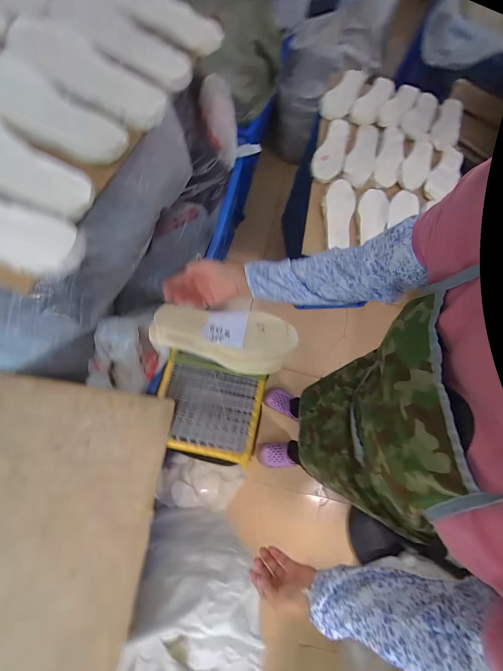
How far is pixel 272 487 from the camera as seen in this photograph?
1.134 meters

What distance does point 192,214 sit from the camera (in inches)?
32.25

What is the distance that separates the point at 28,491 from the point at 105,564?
0.213 meters

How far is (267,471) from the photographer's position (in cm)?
115.6

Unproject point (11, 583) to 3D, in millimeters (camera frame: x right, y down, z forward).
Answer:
(-443, 458, 500)

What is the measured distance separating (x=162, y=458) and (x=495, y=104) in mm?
1487

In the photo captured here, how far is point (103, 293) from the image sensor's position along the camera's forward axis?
60.3cm

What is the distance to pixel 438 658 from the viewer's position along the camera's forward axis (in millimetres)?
274

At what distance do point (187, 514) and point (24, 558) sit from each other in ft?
1.544

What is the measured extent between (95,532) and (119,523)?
45 mm

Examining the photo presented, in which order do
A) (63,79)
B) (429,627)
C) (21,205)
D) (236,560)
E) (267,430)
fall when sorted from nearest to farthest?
1. (429,627)
2. (21,205)
3. (63,79)
4. (236,560)
5. (267,430)

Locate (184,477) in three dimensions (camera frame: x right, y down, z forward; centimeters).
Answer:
(-22.9, 48.4, 92.1)

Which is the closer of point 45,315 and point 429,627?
point 429,627

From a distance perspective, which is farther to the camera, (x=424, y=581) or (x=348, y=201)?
(x=348, y=201)

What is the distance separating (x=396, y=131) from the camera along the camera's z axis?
942 millimetres

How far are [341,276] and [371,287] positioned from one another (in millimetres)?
49

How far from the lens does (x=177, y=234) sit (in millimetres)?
755

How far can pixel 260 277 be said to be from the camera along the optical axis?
48.0 cm

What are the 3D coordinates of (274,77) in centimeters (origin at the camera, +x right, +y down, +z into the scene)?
(7.8, -87.7, 92.1)

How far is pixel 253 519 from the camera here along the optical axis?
1.065 meters

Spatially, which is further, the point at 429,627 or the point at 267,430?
the point at 267,430

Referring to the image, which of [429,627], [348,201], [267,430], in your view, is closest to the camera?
[429,627]

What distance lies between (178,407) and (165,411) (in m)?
0.038
